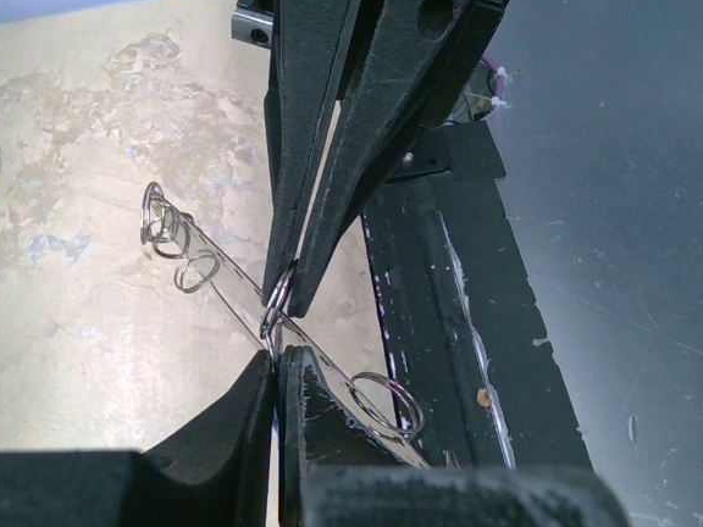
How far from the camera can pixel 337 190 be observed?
0.127 metres

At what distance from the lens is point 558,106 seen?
1.575 feet

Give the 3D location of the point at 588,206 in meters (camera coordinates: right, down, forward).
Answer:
(0.186, -0.045, 0.425)

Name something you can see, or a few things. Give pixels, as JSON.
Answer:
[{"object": "flat see-through strip", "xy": [230, 284]}]

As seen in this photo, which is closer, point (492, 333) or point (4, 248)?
point (492, 333)

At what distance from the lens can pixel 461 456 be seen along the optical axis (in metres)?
0.337

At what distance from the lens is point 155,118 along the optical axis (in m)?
0.509

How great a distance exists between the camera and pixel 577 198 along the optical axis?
0.429 m

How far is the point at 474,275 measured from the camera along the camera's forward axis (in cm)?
39.9

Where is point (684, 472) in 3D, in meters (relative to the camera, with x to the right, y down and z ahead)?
(0.200, 0.126, 0.326)

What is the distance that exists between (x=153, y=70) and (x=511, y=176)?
38.3cm

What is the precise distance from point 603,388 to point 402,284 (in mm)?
151

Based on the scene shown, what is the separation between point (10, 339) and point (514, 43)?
527 millimetres

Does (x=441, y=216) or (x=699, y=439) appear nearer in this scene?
(x=699, y=439)

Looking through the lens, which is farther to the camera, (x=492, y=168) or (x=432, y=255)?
(x=492, y=168)

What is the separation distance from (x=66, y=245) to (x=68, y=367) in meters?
0.115

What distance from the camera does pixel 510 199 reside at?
0.432 meters

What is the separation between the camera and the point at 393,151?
0.165m
